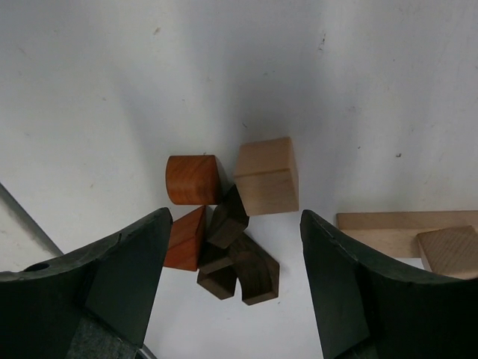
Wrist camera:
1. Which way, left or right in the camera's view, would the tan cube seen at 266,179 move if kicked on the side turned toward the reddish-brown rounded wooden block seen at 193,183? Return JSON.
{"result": "right"}
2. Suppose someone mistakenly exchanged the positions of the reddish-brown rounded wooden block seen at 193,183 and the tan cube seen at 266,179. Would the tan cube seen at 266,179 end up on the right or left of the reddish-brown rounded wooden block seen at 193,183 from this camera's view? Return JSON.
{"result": "left"}
